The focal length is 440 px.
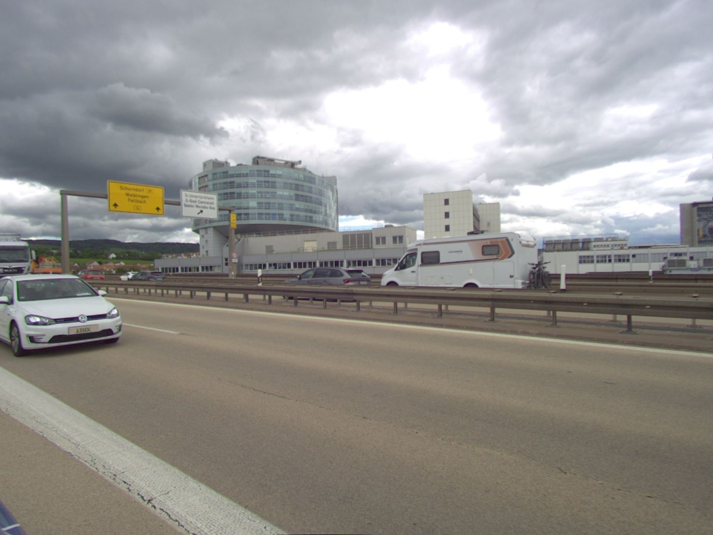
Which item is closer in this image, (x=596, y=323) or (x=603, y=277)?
(x=596, y=323)

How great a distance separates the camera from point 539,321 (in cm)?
1006

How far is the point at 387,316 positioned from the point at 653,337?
17.9 ft

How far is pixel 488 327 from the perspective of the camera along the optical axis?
31.4 ft

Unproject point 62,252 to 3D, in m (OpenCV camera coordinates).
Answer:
(-21.65, -1.09, 31.39)

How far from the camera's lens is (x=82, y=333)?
9.61 meters

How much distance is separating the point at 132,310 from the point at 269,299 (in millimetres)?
5016

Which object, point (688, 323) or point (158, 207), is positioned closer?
point (688, 323)

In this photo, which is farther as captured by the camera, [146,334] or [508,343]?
[146,334]

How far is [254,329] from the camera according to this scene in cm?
1003

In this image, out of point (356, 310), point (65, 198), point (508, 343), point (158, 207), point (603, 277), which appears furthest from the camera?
point (158, 207)

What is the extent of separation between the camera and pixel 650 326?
900 cm

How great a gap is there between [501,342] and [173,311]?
10.7 meters

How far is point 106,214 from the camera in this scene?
3369 cm

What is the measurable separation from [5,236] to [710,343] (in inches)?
1532

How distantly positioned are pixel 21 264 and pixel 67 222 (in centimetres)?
417

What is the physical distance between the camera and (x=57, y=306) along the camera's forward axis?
883cm

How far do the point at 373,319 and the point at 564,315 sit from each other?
4543 mm

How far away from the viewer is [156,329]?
410 inches

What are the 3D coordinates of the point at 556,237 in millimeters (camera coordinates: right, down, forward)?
(7058, -1022, 16287)

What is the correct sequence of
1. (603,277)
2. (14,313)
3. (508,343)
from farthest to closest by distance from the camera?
(603,277) > (14,313) > (508,343)

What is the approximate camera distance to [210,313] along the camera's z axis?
45.2 feet

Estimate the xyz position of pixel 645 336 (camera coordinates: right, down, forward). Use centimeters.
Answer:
(491, 115, 792)
